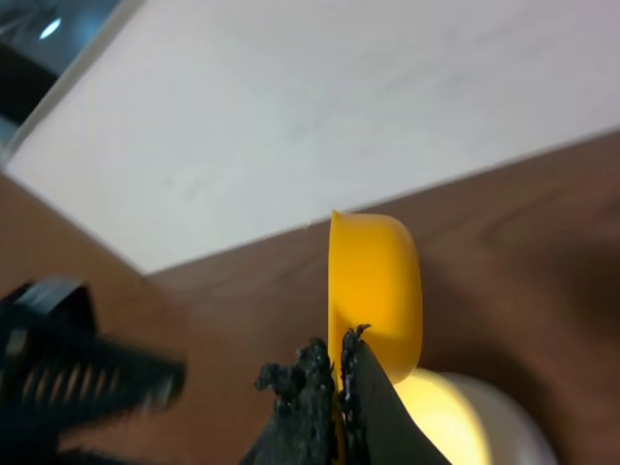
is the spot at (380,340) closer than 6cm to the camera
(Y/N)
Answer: N.
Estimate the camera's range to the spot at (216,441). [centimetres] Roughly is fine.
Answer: Roughly 46cm.
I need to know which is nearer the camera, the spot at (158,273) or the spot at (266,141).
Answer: The spot at (266,141).
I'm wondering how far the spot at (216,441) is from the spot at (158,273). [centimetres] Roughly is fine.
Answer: Roughly 53cm.
